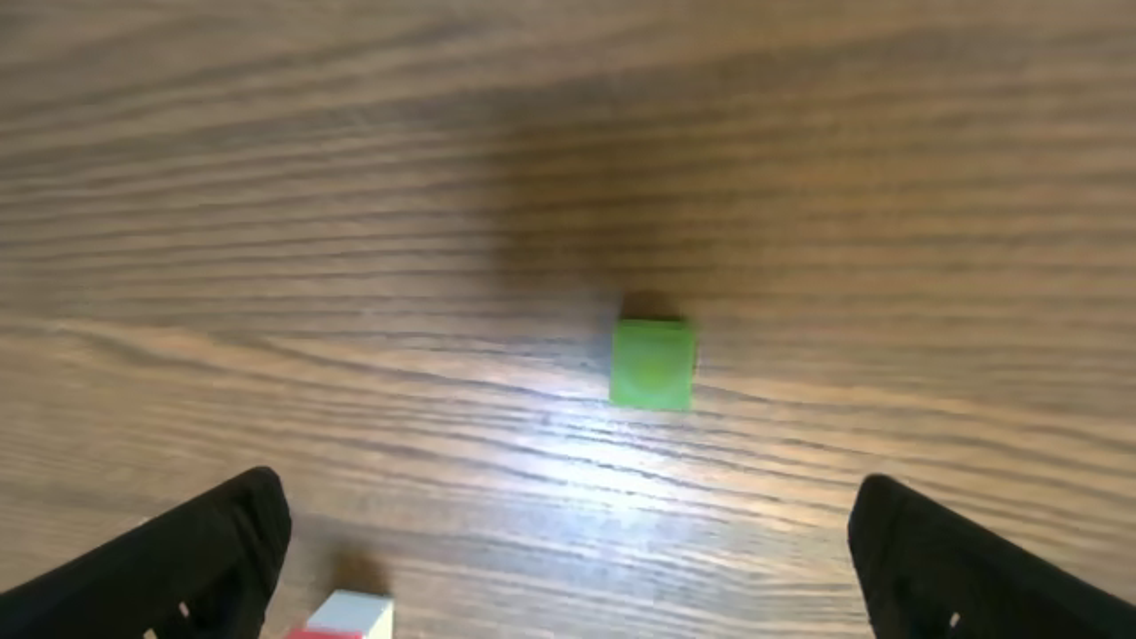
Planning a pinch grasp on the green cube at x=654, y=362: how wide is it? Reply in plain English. The green cube at x=654, y=362: about 1.1 inches.
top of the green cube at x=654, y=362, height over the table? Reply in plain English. Its top is 1.0 inches up.
